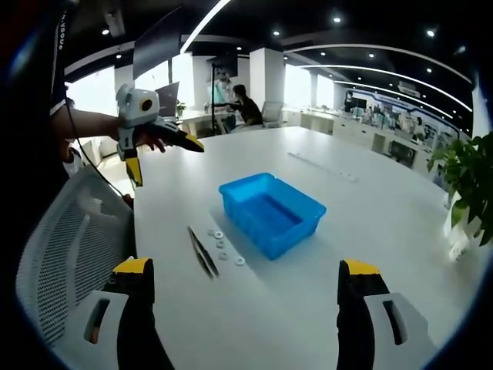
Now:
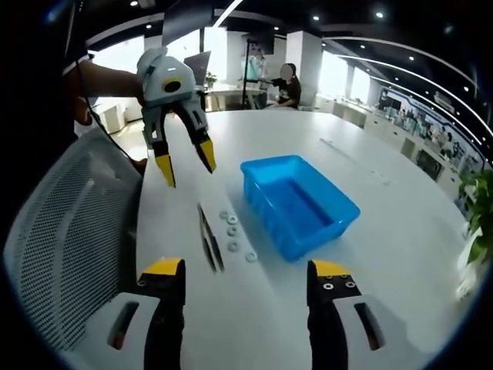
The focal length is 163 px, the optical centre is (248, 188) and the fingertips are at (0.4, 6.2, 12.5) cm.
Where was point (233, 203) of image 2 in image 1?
[217, 222]
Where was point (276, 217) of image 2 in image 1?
[255, 226]
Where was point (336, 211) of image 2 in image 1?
[305, 213]
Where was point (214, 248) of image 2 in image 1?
[208, 260]
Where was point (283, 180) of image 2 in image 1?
[257, 196]
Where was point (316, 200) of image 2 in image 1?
[288, 207]
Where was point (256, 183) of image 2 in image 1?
[234, 201]
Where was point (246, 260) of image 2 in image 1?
[236, 264]
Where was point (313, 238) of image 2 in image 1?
[289, 237]
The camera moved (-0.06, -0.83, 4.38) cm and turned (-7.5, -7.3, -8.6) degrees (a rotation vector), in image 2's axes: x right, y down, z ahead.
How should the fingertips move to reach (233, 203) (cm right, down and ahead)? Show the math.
In image 1: (217, 222)
Lens distortion: small
Without the rotation = (217, 222) rotated by (7.5, 7.3, 8.6) degrees = (235, 197)
Shift in y = 197 - 203 = -6 px, too small to triangulate
Estimated depth ≈ 26.5 cm
Right of the camera ≈ -2.3 cm
Down from the camera ≈ 2.5 cm
Offset = (right, down, depth) - fingertips = (-2.3, 2.5, 26.5) - (0.4, 6.2, 12.5) = (-2.7, -3.7, 14.0) cm
Between the fingers? no
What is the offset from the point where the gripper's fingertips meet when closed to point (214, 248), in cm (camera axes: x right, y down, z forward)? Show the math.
In image 1: (208, 260)
Lens distortion: too large to triangulate
Estimated depth ≈ 19.7 cm
Right of the camera ≈ -4.3 cm
Down from the camera ≈ 7.8 cm
Offset = (right, down, depth) - fingertips = (-4.3, 7.8, 19.7) - (0.4, 6.2, 12.5) = (-4.7, 1.6, 7.2) cm
Between the fingers? no
